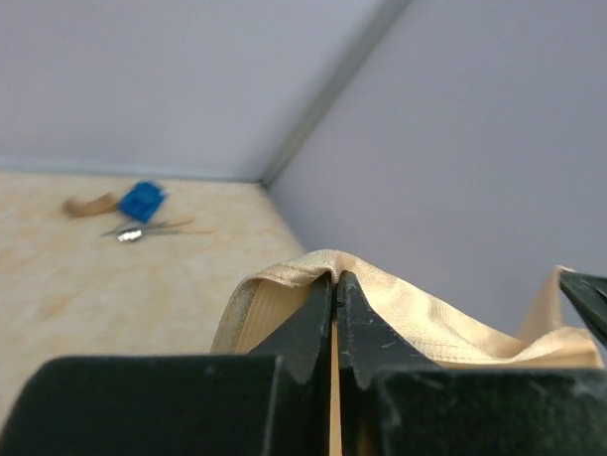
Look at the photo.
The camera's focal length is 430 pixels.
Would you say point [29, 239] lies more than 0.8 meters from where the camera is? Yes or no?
No
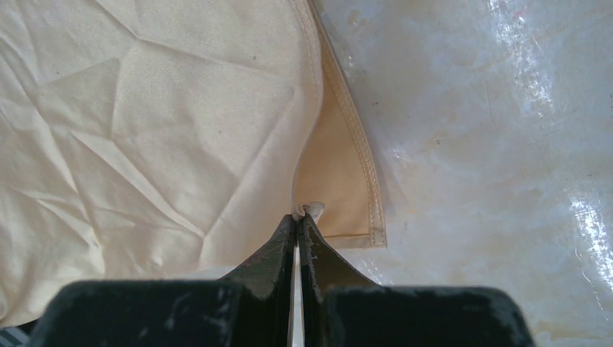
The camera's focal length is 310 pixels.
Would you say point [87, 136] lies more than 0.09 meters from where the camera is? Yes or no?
Yes
